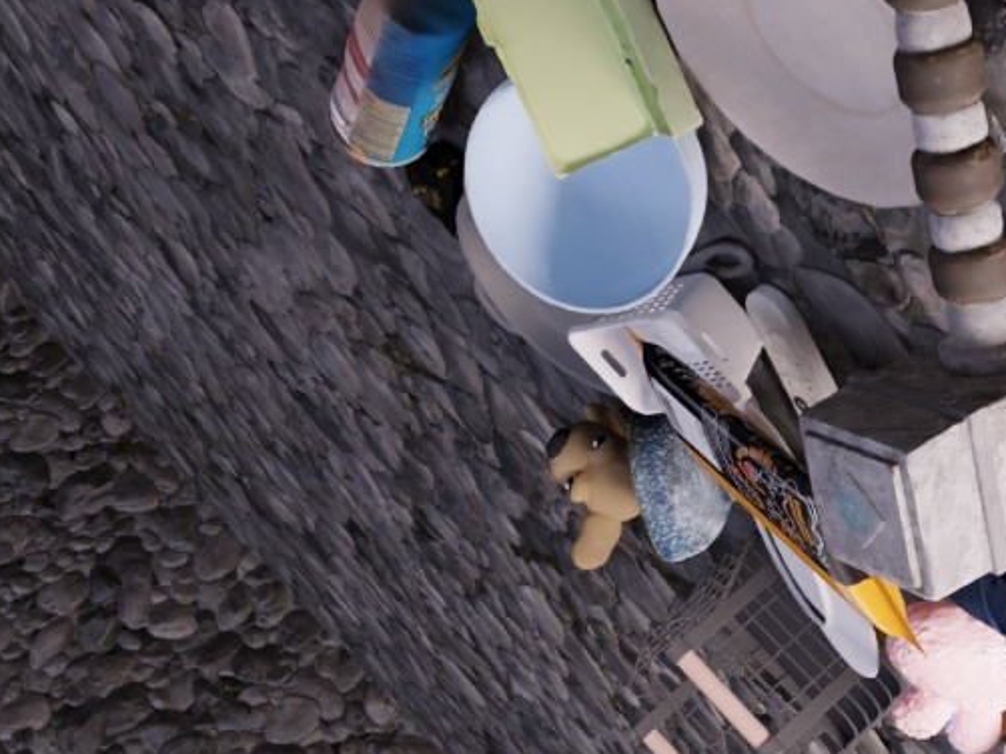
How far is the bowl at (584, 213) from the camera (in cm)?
109.6
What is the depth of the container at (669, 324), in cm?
118.9
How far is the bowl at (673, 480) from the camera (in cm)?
132.0
